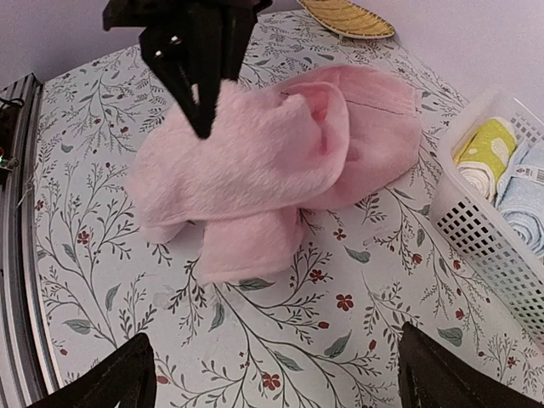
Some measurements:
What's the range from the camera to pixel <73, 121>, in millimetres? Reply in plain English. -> Roughly 351 mm from the viewpoint.
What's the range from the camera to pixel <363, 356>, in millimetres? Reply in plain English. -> Roughly 221 mm from the viewpoint.
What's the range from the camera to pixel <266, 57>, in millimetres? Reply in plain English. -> Roughly 447 mm from the viewpoint.
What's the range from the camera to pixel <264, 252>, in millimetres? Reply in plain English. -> Roughly 186 mm from the viewpoint.
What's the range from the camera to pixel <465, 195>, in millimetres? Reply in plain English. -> Roughly 208 mm from the viewpoint.
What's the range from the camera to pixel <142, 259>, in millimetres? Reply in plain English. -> Roughly 256 mm from the viewpoint.
